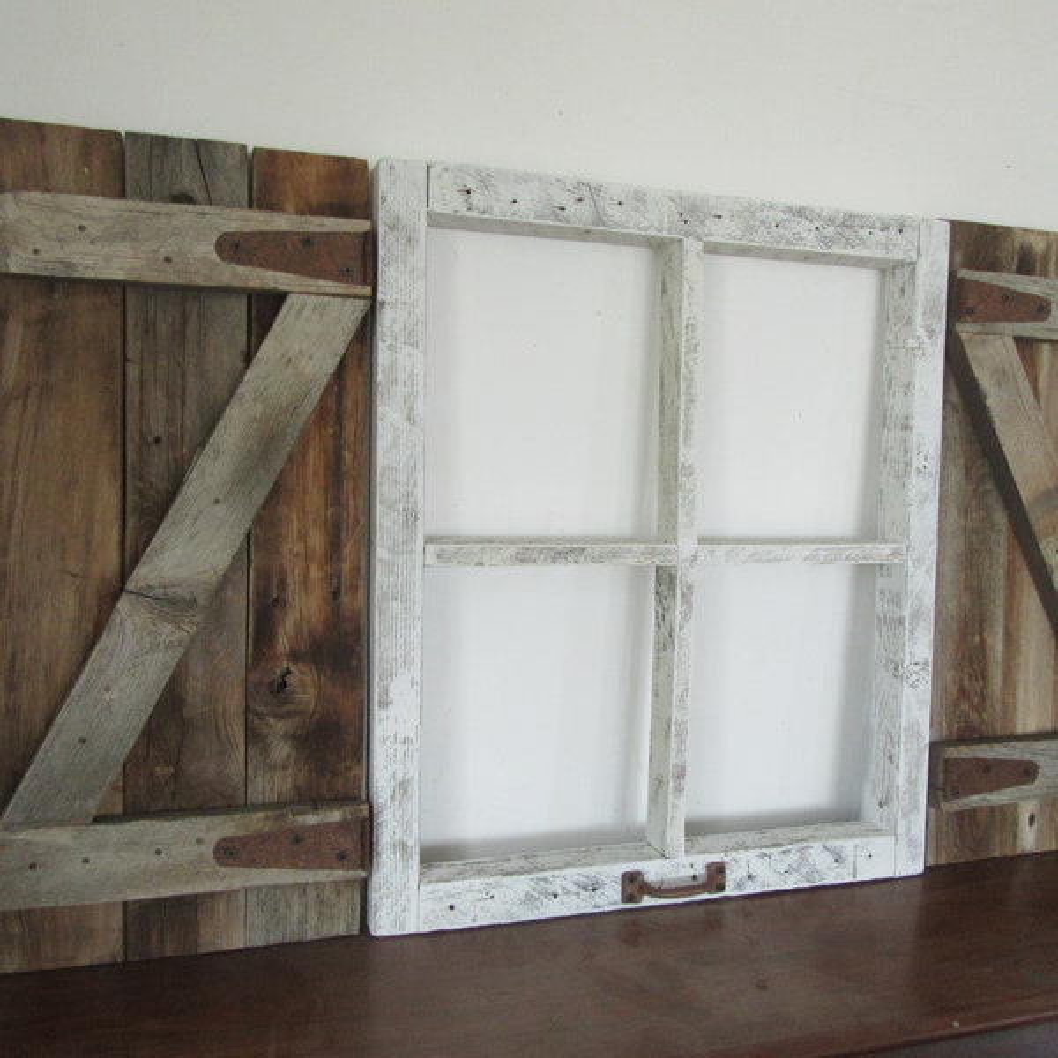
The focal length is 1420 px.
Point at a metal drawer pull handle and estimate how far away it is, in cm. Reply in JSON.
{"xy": [672, 891], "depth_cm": 138.0}
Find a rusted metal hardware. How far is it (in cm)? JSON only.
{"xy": [298, 849], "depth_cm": 129.1}
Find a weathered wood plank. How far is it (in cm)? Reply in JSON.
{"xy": [154, 473], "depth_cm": 126.4}
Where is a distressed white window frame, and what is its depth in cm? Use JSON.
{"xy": [670, 552], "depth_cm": 137.0}
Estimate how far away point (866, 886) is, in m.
1.448
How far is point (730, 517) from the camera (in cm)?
145.9
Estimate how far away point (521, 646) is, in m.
1.403
